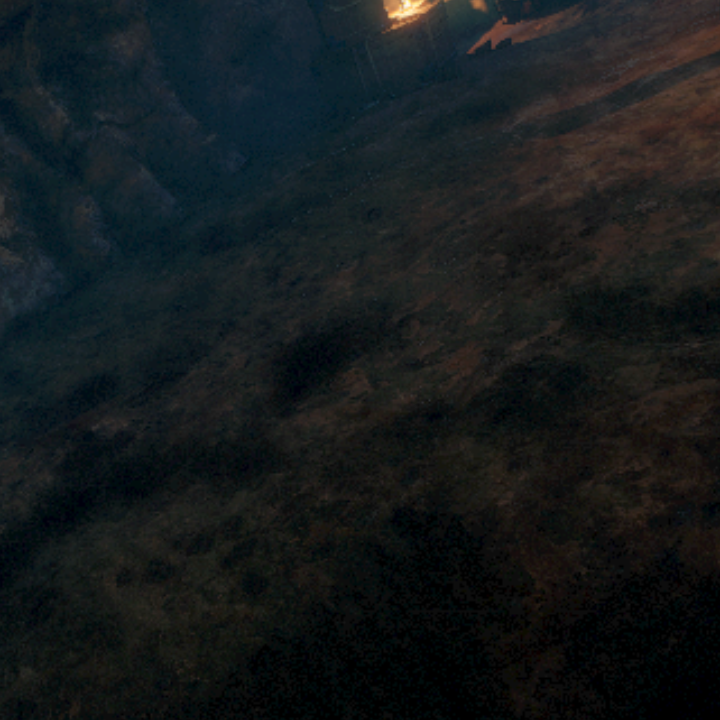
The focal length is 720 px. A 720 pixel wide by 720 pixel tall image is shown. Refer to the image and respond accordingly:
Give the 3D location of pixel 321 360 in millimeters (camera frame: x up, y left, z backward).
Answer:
(-30, 306, -5336)

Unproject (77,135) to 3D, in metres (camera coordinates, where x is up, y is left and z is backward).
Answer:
(3.19, 4.15, -10.57)

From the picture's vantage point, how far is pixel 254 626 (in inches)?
125

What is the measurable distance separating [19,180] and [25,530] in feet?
23.7

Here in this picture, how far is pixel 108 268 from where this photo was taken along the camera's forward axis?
33.4ft

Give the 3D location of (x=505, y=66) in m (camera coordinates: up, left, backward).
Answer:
(3.68, -1.78, -10.41)

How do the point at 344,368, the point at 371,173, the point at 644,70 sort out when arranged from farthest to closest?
the point at 371,173 → the point at 644,70 → the point at 344,368

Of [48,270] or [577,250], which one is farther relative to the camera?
[48,270]

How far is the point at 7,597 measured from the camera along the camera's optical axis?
3985 millimetres

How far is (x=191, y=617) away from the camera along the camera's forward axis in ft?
11.0

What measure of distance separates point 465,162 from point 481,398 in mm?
3915

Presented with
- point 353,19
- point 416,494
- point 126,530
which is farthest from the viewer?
point 353,19

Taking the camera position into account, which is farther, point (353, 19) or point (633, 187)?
point (353, 19)

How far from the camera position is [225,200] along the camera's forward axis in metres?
11.1

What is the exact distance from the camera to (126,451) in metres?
5.22

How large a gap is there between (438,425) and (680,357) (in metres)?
1.21

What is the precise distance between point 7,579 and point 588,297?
4.08 m

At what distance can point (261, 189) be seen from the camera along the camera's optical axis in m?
10.6

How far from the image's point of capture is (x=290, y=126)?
44.4 ft

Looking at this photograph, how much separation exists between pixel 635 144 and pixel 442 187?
1585 mm

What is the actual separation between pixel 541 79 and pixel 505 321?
555cm

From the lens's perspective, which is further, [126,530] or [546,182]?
[546,182]

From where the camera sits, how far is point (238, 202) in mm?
10302
